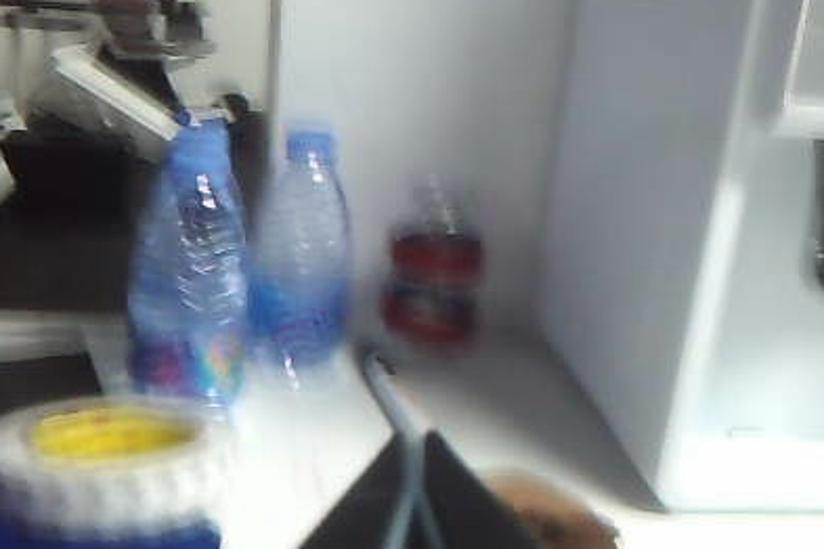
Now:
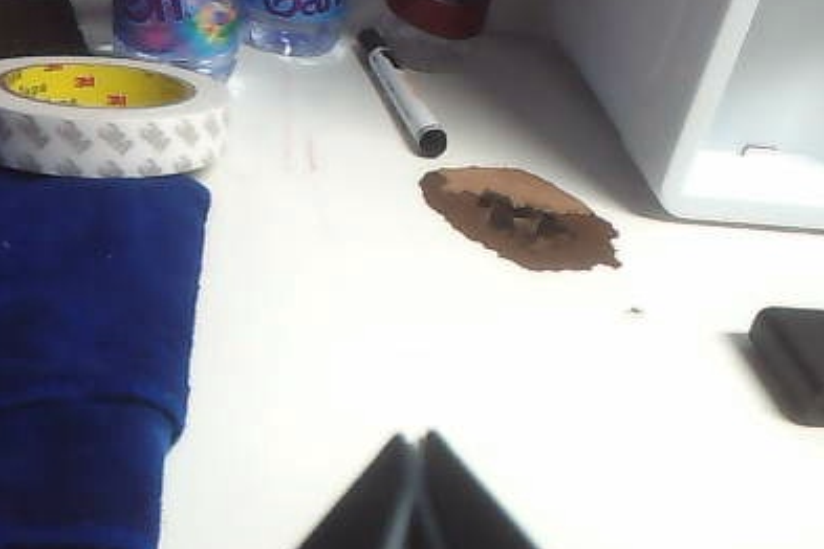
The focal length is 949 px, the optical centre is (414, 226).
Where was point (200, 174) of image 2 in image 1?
[212, 507]
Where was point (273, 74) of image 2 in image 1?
[278, 389]
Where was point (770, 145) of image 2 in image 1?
[754, 427]
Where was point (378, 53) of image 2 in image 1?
[374, 359]
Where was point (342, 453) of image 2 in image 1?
out of view
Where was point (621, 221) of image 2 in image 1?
[622, 517]
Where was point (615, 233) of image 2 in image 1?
[617, 532]
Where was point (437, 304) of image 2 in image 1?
out of view
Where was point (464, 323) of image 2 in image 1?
out of view
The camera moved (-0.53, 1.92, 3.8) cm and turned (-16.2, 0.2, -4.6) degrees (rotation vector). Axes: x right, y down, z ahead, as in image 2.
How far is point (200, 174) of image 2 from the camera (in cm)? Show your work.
Match in image 1: (212, 507)
Lens distortion: small
With the camera's turn undone = (212, 507) rotated by (16.2, -0.2, 4.6) degrees = (206, 215)
Shift in y = 215 - 174 = 41 px
Pixels from centre = 215 - 226 = -11 px
Depth = (focal length * move down - pixels from centre * move ahead) / shift = (949 * 1.92 - (-11) * 3.8) / 41 = (1822.08 - (-41.8)) / 41 = 1863.88 / 41 = 45.5 cm
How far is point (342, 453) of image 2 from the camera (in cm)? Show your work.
Match in image 1: out of view, so can't triangulate
Estimated depth: about 31.6 cm
